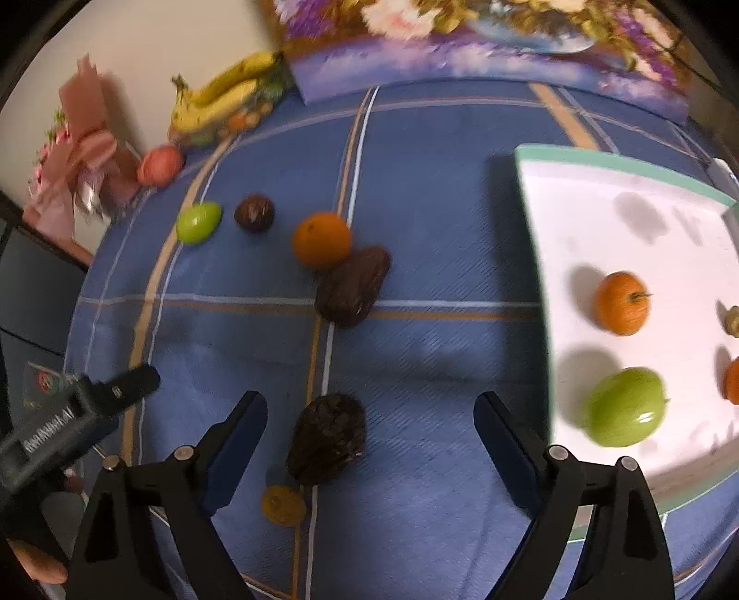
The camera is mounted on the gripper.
[request] Is the camera closer to the dark wrinkled fruit at x=328, y=439 than to the spot at x=413, y=381?
[reply] yes
[request] What is the direct line distance between the small yellow fruit at x=283, y=504 and the dark wrinkled fruit at x=328, y=439?
[reply] 5.2 cm
[request] Give me the direct distance from the spot at x=413, y=381 to the spot at x=176, y=334.
[reply] 20.9 cm
[request] Measure the spot at x=542, y=236 to the spot at x=279, y=533, straight line.
[reply] 25.1 cm
